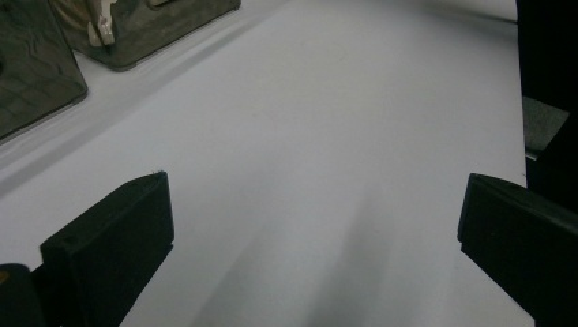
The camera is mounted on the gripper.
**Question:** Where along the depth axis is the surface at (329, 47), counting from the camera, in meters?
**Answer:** I'd say 0.262 meters.

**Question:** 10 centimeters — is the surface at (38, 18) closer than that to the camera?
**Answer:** No

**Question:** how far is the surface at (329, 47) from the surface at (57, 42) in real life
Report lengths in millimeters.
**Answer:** They're about 196 millimeters apart.

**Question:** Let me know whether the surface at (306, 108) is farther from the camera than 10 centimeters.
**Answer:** Yes

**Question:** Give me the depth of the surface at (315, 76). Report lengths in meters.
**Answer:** The depth is 0.230 meters.

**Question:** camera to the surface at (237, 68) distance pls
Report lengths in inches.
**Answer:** I'd estimate 8.8 inches.

